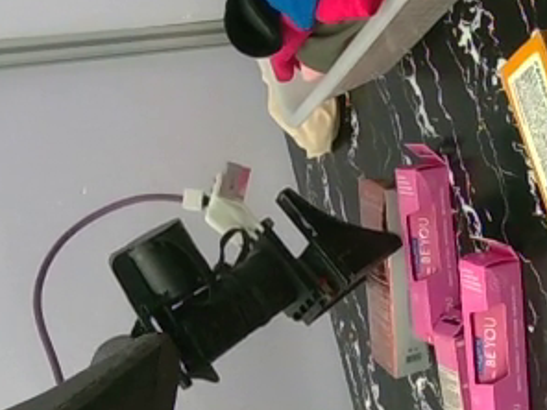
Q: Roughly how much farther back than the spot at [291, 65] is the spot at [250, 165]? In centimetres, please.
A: It's 47.7 cm farther away.
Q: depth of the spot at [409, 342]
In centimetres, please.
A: About 68.1 cm.
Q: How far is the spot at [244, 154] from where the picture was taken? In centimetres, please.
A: Roughly 108.1 cm.
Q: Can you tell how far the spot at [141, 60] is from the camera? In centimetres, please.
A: It's about 107.0 cm away.
